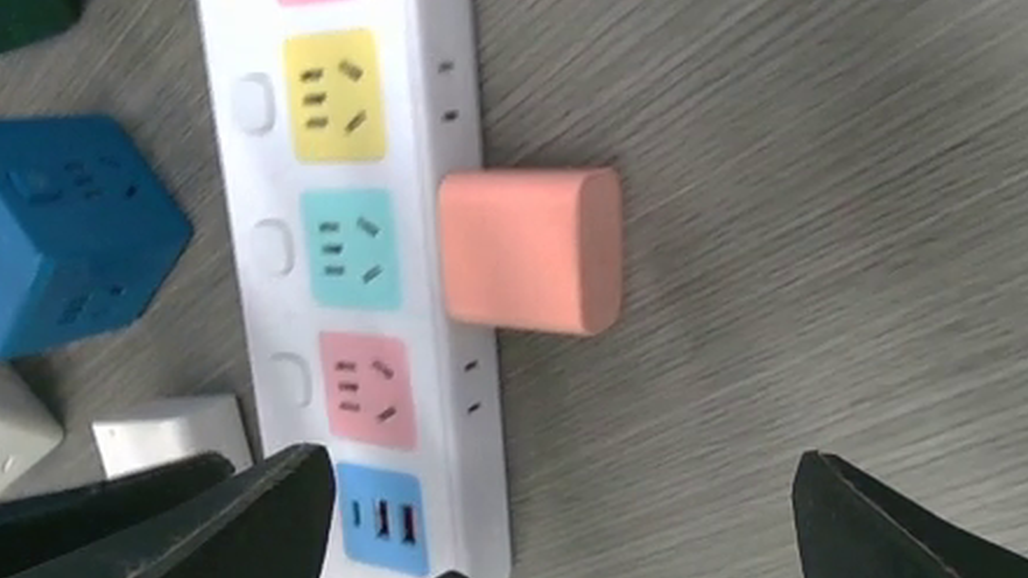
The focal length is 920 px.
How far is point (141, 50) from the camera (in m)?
0.321
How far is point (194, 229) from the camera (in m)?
0.333
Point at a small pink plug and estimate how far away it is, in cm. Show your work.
Location: (532, 238)
Edge pixels: (441, 251), (621, 251)
Size in the image = 621 - 441 = 180 px
Physical size ≈ 4.8 cm
Depth = focal length · physical size / size in the image = 920 · 4.8 / 180 = 24.5 cm
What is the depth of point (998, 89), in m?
0.198
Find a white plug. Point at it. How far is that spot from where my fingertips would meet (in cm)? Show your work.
Where the fingertips would meet: pixel (557, 470), depth ≈ 14.9 cm
White plug: pixel (175, 430), depth ≈ 32.2 cm
Ahead = object depth - fingertip depth = 32.2 - 14.9 = 17.3 cm
Right of the fingertips ≈ -13.8 cm
Down from the fingertips ≈ 0.7 cm
Straight-line distance = √(ahead² + right² + down²) = √(17.3² + (-13.8)² + 0.7²) = 22.1 cm
